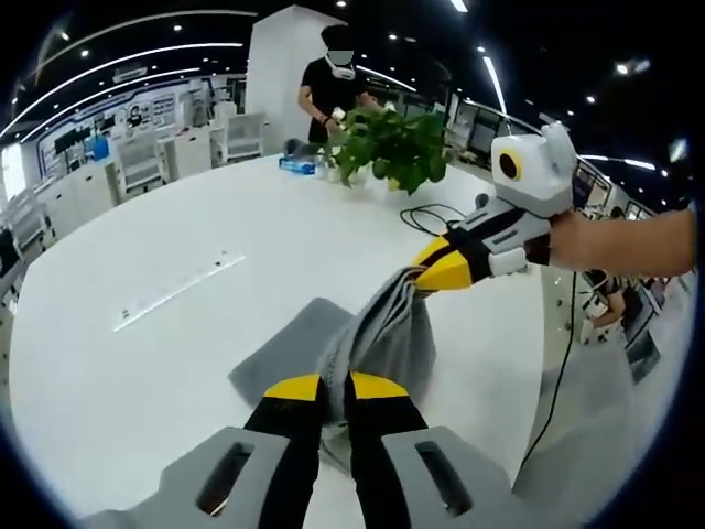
Along the viewing direction, how far away is the person located at <331, 77>? Answer in cm.
115.9 cm.
I'm checking: the potted green plant located at <391, 138> further than 30 cm from the camera? Return a boolean.
True
I want to know how far the white table located at <165, 243> is from the camera. Answer in cm.
40.6 cm.
